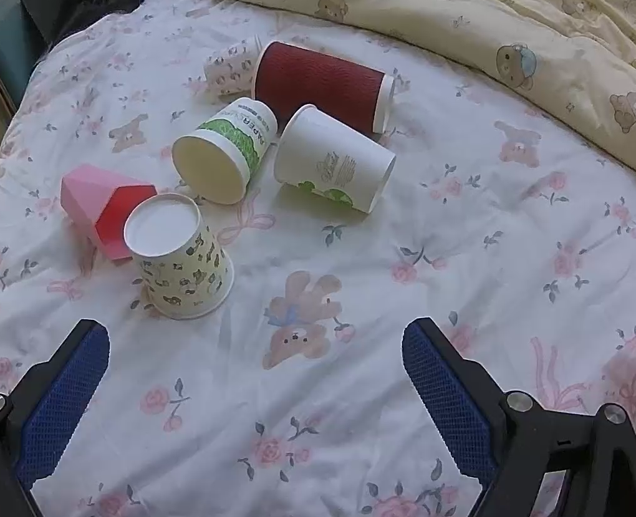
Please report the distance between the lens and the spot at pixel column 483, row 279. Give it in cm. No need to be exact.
approximately 25 centimetres
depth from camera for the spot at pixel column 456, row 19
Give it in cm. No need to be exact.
approximately 36 centimetres
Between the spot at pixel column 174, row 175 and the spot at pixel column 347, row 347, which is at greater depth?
the spot at pixel column 174, row 175
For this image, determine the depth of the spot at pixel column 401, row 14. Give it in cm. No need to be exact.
approximately 40 centimetres
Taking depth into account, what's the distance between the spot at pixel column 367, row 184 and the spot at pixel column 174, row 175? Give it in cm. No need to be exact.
approximately 19 centimetres
